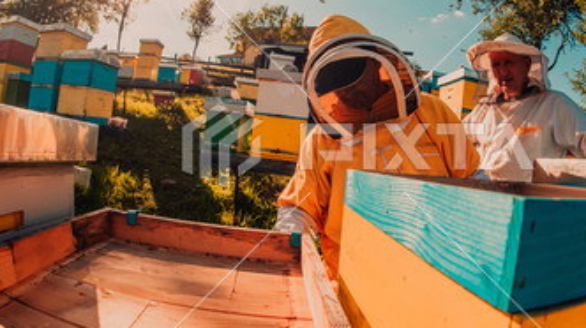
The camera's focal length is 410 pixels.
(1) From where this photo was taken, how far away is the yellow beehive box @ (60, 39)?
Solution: 3.697 m
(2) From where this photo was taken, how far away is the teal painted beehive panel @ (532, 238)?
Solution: 0.580 m
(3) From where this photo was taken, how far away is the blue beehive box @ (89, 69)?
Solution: 3.502 m
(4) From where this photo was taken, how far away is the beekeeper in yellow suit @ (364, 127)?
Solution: 1.386 m
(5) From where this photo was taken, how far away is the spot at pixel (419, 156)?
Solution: 1.403 m
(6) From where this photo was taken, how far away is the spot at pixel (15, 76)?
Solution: 3.853 m
